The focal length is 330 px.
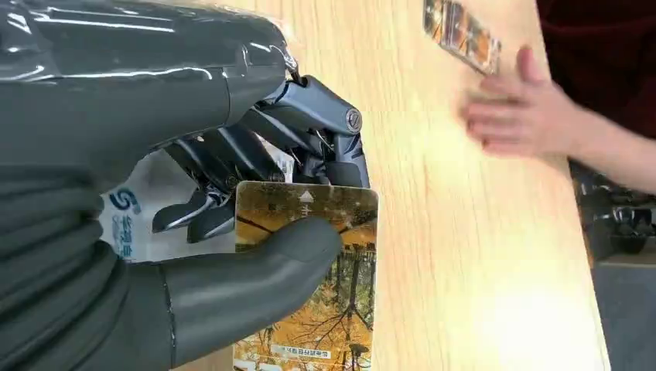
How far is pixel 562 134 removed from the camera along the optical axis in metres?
0.37

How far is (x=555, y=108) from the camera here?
0.37m

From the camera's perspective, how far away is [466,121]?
361 mm

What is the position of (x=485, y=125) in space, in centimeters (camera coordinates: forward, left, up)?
(36.3, -16.7, 6.8)

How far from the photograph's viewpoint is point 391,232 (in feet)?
0.90

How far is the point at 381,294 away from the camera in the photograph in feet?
0.84

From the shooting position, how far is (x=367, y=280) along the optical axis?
0.426 ft

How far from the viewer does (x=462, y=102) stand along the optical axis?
36.2cm

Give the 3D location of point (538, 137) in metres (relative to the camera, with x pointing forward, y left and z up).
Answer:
(0.369, -0.230, 0.056)

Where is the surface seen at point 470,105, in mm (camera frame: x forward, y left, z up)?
(365, -151, 91)

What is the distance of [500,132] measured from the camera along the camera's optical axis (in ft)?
1.20

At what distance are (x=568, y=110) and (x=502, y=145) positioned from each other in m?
0.08

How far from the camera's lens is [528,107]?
0.36 metres
